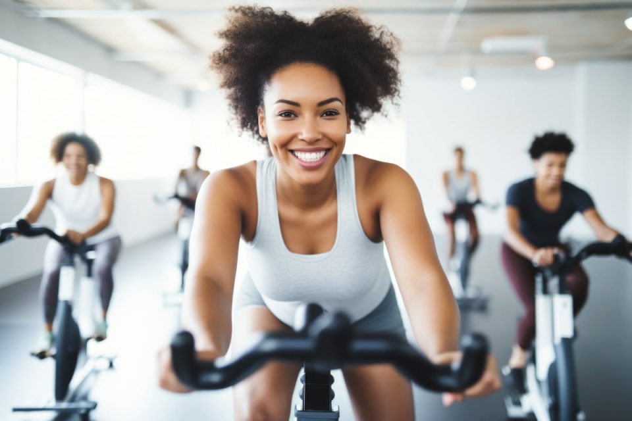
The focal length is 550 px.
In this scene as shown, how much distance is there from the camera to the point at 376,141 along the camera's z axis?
40.0ft

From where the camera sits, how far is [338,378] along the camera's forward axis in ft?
10.9

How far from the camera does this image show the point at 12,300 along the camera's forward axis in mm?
4766

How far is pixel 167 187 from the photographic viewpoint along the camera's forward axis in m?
10.8

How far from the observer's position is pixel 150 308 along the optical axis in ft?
15.4

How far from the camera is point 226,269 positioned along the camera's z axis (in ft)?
3.95

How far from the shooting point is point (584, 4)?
559cm

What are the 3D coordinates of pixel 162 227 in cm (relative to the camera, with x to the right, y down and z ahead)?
(-285, 32, 1021)

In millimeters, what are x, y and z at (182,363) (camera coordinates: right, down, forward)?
(-172, 197, 706)

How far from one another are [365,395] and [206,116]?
11.6 meters

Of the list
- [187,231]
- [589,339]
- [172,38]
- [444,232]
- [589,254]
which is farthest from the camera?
[444,232]

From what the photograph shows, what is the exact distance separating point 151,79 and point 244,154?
10.2 feet

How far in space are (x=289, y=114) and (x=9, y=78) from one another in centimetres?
515

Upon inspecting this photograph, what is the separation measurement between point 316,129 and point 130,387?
2.46 m

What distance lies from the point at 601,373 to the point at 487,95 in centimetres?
813

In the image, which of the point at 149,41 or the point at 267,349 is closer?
the point at 267,349

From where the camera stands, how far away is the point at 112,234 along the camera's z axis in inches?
146

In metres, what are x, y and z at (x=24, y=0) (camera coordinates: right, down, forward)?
(-2.69, -1.93, 5.04)

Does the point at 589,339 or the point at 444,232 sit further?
the point at 444,232

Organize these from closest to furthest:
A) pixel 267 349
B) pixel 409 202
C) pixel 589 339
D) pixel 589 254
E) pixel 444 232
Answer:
pixel 267 349 < pixel 409 202 < pixel 589 254 < pixel 589 339 < pixel 444 232

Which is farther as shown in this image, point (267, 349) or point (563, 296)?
point (563, 296)

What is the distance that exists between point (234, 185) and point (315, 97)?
0.29 m

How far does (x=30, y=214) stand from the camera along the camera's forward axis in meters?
3.21
